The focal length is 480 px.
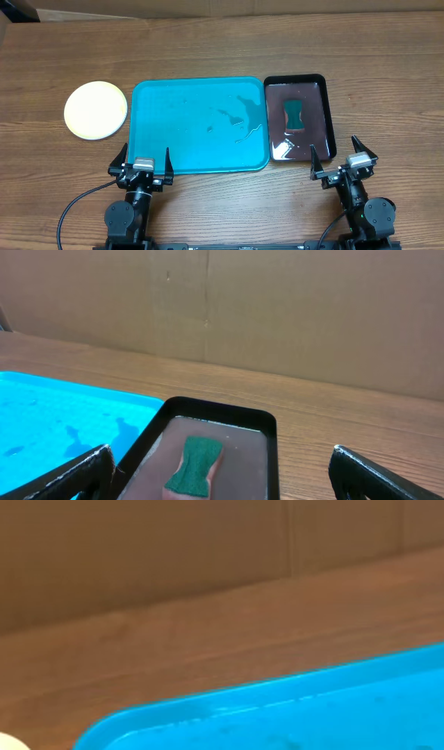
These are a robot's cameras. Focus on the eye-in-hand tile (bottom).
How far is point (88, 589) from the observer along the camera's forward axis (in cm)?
61.4

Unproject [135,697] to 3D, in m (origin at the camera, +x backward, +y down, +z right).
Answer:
(-0.431, 0.066, -0.079)

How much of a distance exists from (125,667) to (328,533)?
1.009 ft

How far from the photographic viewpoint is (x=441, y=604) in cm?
50.2

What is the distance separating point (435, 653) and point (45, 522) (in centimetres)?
44.3

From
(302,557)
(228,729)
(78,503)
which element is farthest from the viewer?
(302,557)

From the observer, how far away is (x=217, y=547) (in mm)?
604

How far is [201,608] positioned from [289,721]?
240 millimetres

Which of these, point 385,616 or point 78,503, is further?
point 78,503

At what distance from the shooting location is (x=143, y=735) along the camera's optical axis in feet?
1.23

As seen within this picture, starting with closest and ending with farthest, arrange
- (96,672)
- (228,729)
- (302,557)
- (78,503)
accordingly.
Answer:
(228,729) → (96,672) → (78,503) → (302,557)

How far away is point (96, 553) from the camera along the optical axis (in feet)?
1.94

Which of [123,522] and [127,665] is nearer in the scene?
[127,665]

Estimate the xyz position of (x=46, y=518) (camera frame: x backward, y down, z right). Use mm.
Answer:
(-564, -126, -208)

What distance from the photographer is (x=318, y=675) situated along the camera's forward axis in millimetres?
395

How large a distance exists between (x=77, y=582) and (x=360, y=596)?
342 millimetres

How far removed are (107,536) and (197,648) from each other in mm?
196

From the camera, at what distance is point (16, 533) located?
570 millimetres

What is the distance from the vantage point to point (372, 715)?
0.36 m

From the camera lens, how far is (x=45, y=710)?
16.99 inches

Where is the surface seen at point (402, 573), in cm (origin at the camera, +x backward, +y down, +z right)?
(-58.2, -6.0, 20.9)

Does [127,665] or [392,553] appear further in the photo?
[392,553]

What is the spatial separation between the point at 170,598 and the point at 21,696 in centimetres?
24.1
